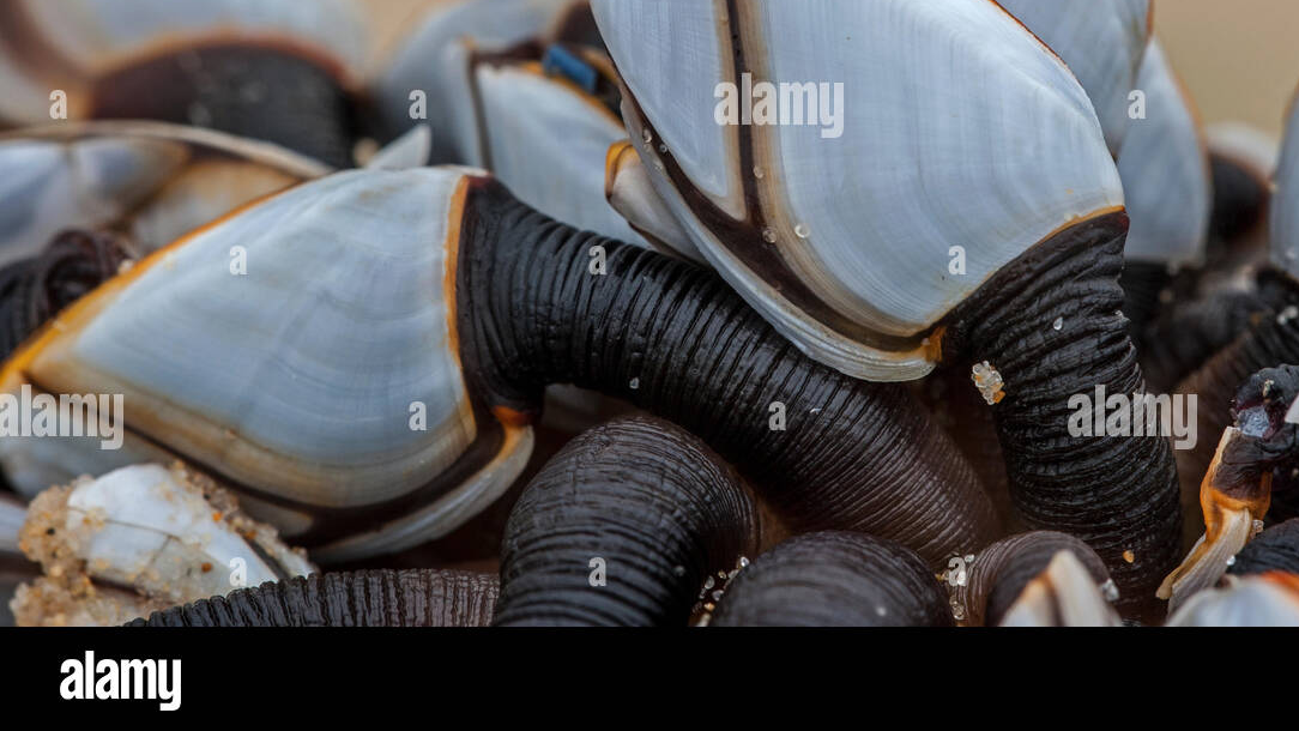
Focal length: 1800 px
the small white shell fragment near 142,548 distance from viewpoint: 3.9 inches.
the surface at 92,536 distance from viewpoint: 3.9 inches.
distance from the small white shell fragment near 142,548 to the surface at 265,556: 0.3 inches.
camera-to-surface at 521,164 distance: 4.6 inches.
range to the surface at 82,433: 4.0 inches.
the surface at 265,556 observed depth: 4.0 inches.
